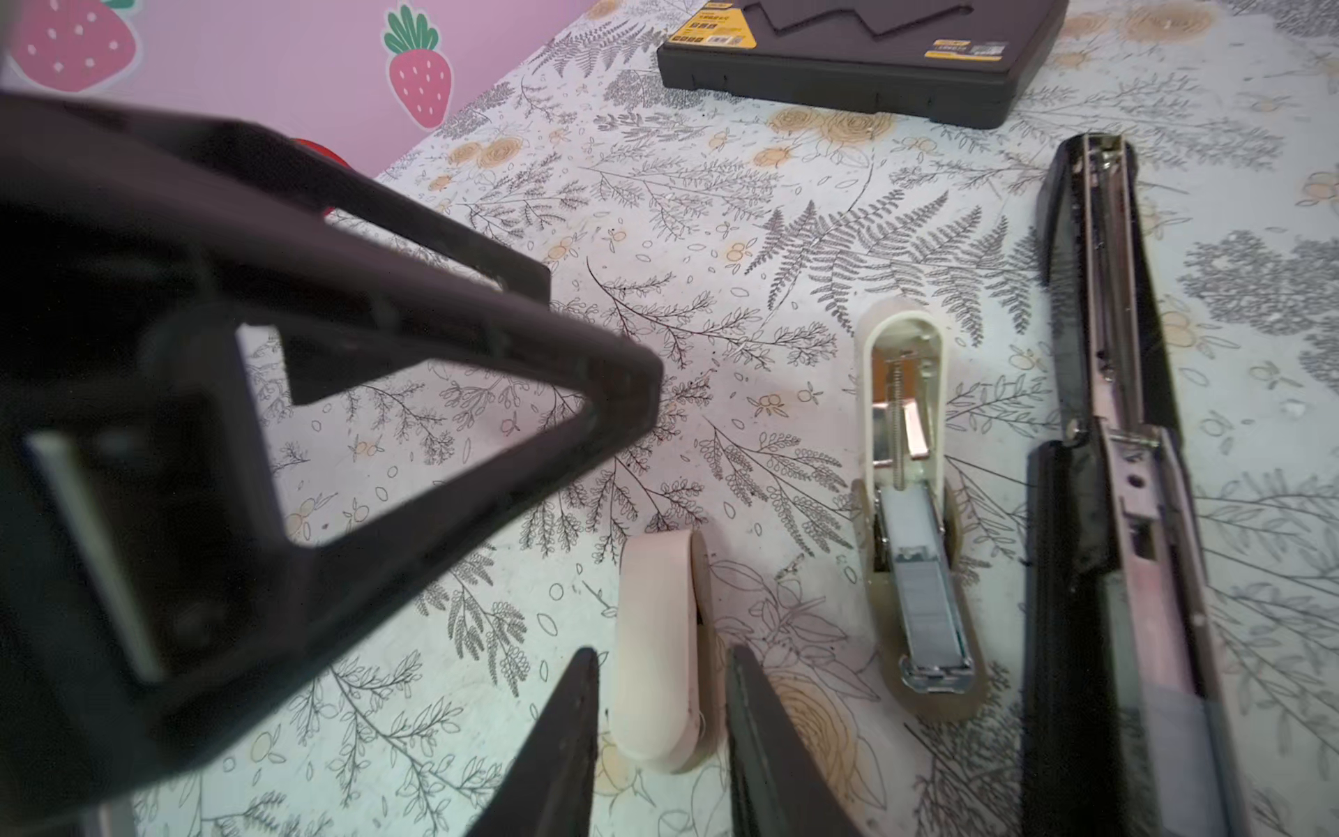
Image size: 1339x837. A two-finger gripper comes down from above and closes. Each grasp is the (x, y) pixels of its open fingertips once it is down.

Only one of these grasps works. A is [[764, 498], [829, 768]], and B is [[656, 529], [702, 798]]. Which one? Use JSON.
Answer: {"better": "B", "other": "misses"}

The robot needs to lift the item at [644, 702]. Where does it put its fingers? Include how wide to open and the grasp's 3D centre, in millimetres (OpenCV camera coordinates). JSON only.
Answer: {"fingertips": [[610, 644], [745, 636]], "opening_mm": 46, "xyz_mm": [5, 73, 156]}

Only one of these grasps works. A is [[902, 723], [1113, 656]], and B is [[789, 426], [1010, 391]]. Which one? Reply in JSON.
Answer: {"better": "B", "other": "slips"}

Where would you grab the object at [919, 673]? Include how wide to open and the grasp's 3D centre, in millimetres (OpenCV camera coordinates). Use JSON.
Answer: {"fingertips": [[798, 451], [1016, 412]], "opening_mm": 62, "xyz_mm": [72, 7, 140]}

